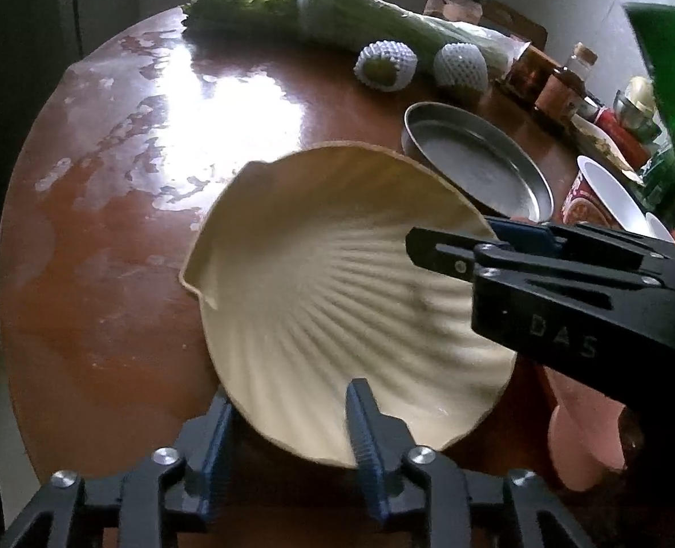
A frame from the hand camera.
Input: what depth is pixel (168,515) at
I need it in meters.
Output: 0.055 meters
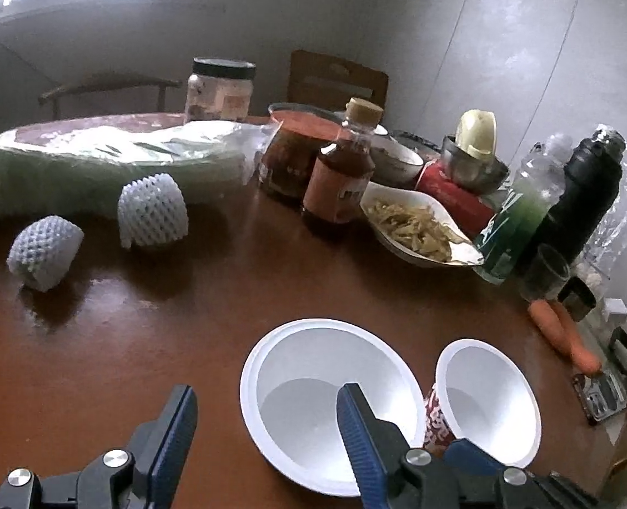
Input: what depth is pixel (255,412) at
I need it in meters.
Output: 0.149 meters
